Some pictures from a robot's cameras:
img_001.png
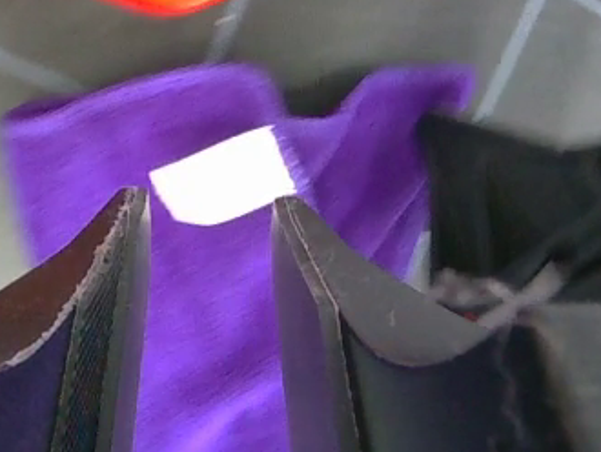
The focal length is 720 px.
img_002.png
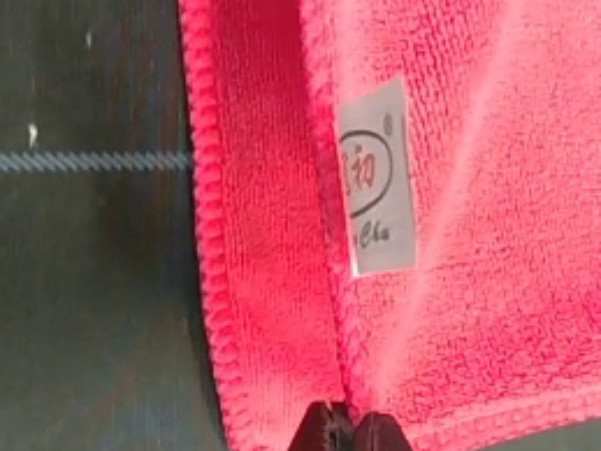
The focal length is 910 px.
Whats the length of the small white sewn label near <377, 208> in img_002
35mm end to end.
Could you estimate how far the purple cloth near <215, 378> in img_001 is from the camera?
It's 250mm away.
